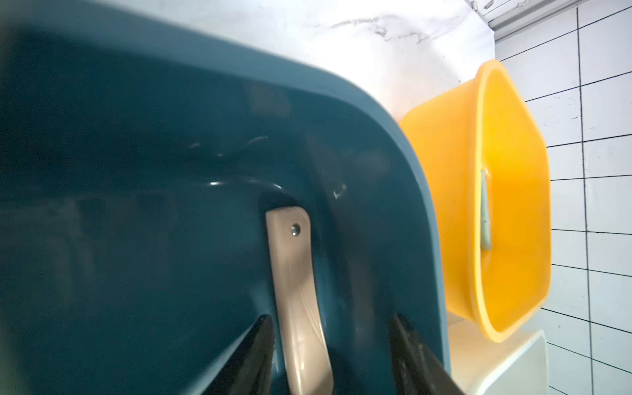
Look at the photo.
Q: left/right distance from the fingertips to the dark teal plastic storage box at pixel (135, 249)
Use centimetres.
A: 6.5 centimetres to the left
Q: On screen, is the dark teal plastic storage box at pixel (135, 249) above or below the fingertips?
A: above
